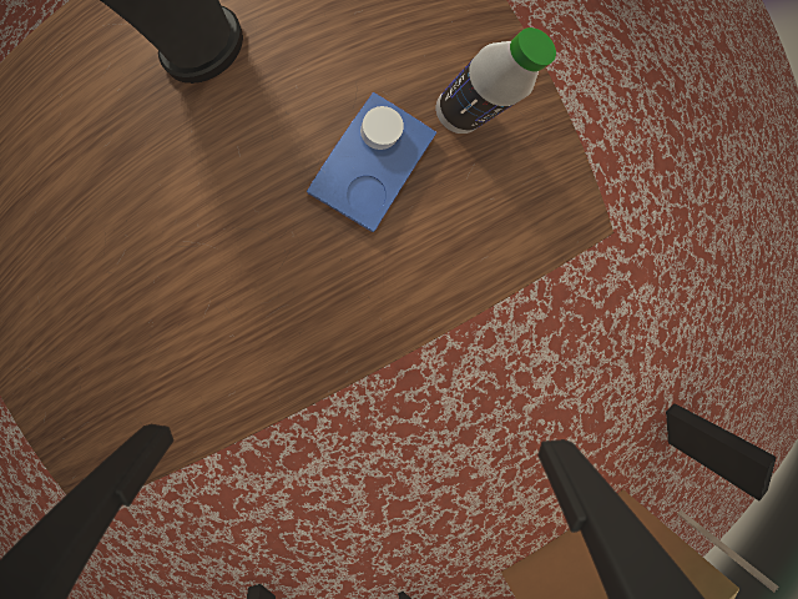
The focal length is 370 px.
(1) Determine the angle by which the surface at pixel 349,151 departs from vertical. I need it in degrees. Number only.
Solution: 90
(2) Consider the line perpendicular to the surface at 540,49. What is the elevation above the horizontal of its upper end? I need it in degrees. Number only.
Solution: 90
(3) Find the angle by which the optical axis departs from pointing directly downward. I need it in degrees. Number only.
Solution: 15
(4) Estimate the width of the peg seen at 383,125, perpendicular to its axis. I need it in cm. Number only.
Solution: 3.6
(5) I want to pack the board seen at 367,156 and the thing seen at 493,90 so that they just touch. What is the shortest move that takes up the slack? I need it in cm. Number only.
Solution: 1.9
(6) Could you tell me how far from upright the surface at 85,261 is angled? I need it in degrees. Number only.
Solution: 90
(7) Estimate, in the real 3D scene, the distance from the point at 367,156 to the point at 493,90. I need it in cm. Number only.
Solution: 13.1
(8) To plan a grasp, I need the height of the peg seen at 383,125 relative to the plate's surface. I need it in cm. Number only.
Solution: 2.0
